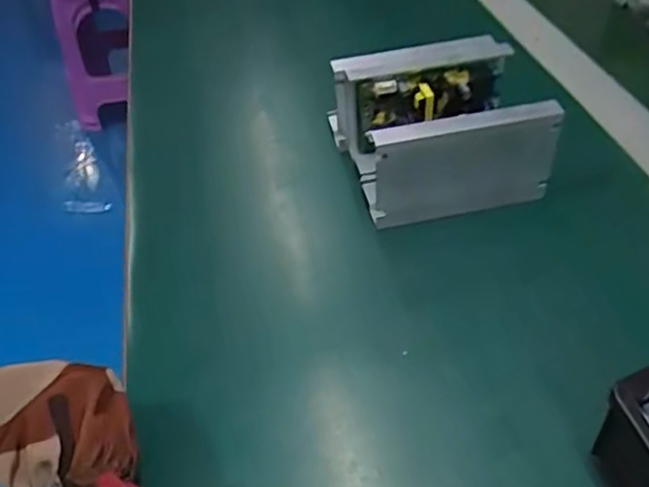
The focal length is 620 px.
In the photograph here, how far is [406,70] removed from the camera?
455 millimetres

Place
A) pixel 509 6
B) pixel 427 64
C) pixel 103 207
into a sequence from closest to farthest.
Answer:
1. pixel 427 64
2. pixel 509 6
3. pixel 103 207

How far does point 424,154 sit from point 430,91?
8.1 centimetres

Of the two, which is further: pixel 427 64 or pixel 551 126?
pixel 427 64

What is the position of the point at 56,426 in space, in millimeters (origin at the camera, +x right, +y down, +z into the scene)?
(-117, 80, 272)

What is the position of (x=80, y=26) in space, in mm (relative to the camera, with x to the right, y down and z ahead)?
(-733, -652, 1875)

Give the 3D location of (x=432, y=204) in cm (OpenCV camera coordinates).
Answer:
(7.6, -2.7, 43.7)

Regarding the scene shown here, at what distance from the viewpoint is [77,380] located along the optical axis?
29.1 cm

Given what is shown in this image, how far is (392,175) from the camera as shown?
16.42 inches

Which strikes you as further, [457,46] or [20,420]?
[457,46]

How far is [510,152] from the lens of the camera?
1.368 ft

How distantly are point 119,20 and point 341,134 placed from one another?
1.555 metres

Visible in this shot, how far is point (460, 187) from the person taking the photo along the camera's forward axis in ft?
1.401

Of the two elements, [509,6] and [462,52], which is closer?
[462,52]

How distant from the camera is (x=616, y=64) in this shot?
0.677 metres

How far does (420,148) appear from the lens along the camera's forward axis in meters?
0.401

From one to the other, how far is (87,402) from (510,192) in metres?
0.308

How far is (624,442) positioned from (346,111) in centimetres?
30.2

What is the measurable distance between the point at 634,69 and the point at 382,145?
389mm

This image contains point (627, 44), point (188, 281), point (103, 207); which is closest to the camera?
point (627, 44)

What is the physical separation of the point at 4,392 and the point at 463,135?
294 millimetres

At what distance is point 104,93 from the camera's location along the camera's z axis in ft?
6.008

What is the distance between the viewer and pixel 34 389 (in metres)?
0.279
